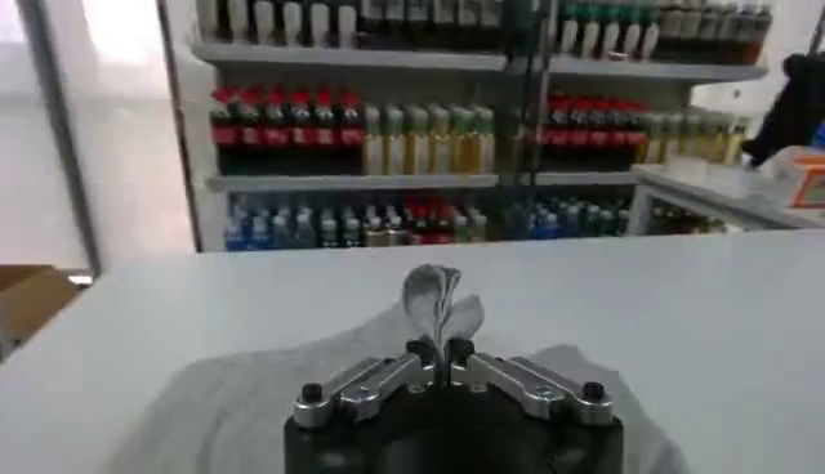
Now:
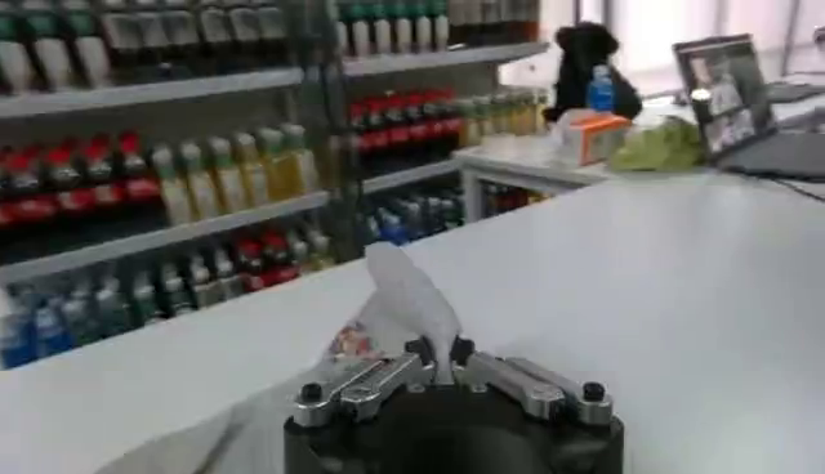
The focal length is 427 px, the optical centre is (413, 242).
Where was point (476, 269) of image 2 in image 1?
[685, 272]
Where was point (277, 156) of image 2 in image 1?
[464, 134]
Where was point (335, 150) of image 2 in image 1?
[520, 139]
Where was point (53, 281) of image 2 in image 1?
[263, 197]
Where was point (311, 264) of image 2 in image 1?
[466, 236]
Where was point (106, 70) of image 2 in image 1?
[352, 34]
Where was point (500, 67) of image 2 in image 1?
[698, 87]
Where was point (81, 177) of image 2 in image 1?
[311, 118]
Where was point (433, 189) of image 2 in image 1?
[592, 198]
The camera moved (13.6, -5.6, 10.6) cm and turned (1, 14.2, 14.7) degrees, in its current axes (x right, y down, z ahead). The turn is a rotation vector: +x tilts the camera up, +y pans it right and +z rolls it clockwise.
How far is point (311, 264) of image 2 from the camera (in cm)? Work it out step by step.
In image 1: (466, 236)
Lens distortion: small
Without the rotation = (466, 236) rotated by (-1, -14.2, -14.7) degrees = (358, 244)
Disparity in x = 358 − 311 = 47 px
Pixels from centre = 358 − 413 = -55 px
Depth = (focal length × move right − pixels from centre × move ahead) / disparity = (427 × 13.6 − (-55) × 10.6) / 47 = (5807.2 − (-583)) / 47 = 6390.2 / 47 = 136.0 cm
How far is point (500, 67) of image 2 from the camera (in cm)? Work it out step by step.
In image 1: (698, 87)
Lens distortion: small
Without the rotation = (698, 87) rotated by (-1, -14.2, -14.7) degrees = (524, 64)
Disparity in x = 524 − 500 = 24 px
Pixels from centre = 524 − 413 = 111 px
Depth = (focal length × move right − pixels from centre × move ahead) / disparity = (427 × 13.6 − 111 × 10.6) / 24 = (5807.2 − 1176.6) / 24 = 4630.6 / 24 = 192.9 cm
